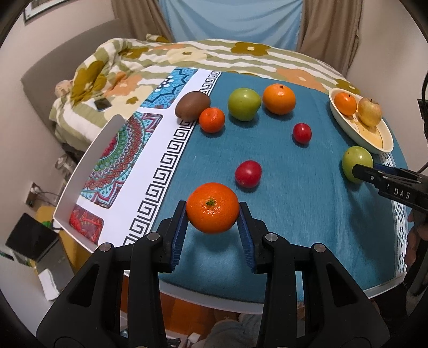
Prompt: What's the grasp width for the tangerine @ 212,207?
A: 0.10 m
B: 0.06 m
C: 0.02 m
D: 0.03 m
Response: D

Prompt: Tell me the distance between the tangerine @ 212,207 and the flowered quilt @ 186,56.
A: 0.33 m
B: 0.18 m
C: 0.58 m
D: 1.02 m
Response: D

Prompt: Please tell me the depth of the tangerine @ 212,207 as seen from the camera.
A: 0.20 m
B: 0.10 m
C: 0.02 m
D: 0.05 m
Response: B

